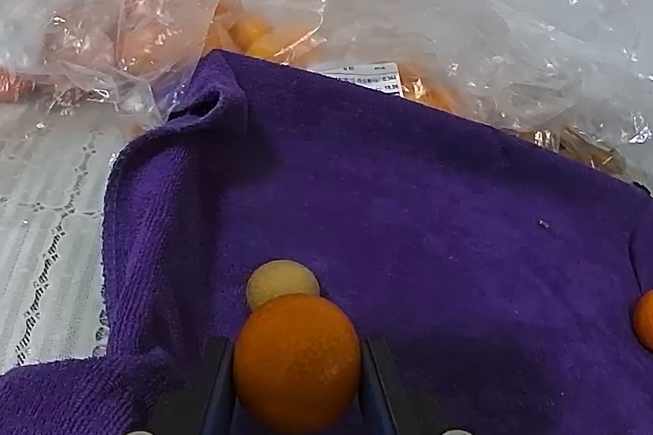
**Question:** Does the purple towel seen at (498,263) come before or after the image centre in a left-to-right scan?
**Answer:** after

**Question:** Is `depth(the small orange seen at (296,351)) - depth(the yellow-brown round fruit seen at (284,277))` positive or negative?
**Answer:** negative

